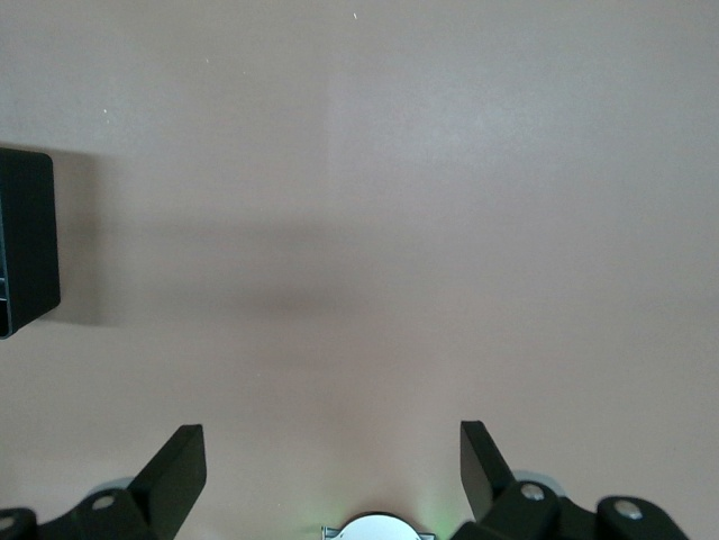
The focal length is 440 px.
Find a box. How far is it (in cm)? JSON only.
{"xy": [24, 242], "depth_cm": 53.9}
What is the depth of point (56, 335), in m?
0.660
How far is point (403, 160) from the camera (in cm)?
57.8
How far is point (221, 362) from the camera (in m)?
0.660
